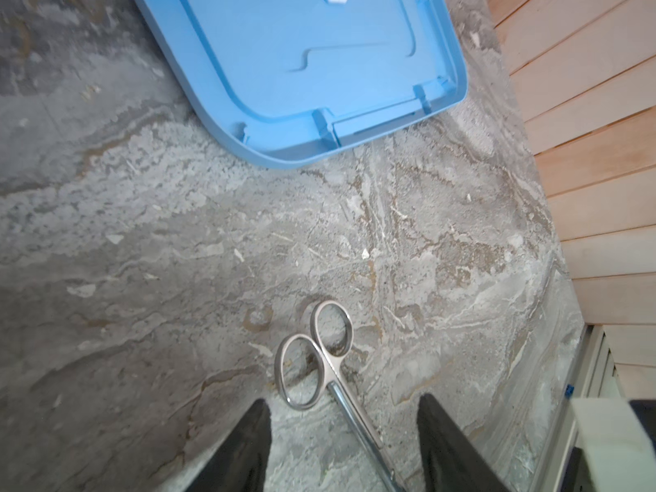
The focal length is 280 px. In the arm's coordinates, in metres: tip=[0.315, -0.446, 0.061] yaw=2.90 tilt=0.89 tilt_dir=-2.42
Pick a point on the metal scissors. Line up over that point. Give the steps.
Metal scissors: at (331, 380)
Spot straight below the gripper: (284, 387)
Error right in the picture ~ 0.027 m
Error up in the picture ~ 0.000 m
Picture right, in the arm's axes = (cos(yaw), sin(yaw)) = (cos(2.90), sin(2.90)) = (-0.971, 0.239)
Picture up, in the arm's axes = (-sin(yaw), cos(yaw)) = (-0.239, -0.971)
Move = error right * picture right + error up * picture up = 0.027 * (-0.971, 0.239) + 0.000 * (-0.239, -0.971) = (-0.026, 0.006) m
New position = tip + move = (0.315, -0.446) + (-0.026, 0.006) = (0.289, -0.440) m
Distance to move = sqrt((-0.026)**2 + 0.006**2) = 0.027 m
Lined up before moving (within 0.02 m)? 0.027 >= 0.02, so no
